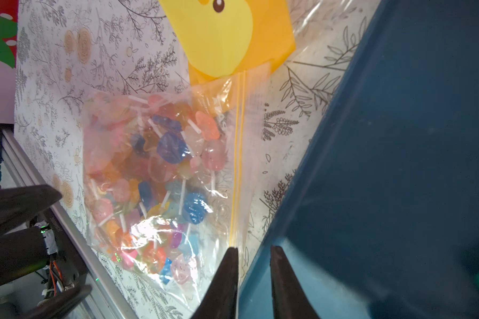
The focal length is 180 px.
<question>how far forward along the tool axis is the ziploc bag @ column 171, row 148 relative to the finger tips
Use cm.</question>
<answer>6.3 cm</answer>
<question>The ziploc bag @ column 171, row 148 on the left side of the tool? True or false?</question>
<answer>true</answer>
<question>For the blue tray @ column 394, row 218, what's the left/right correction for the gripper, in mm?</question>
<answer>right: 69 mm</answer>
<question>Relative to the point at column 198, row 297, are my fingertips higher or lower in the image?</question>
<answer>higher</answer>
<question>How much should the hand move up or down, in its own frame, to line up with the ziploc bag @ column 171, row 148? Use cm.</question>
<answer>up: 3.2 cm</answer>
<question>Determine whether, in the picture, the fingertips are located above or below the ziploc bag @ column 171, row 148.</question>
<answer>below</answer>
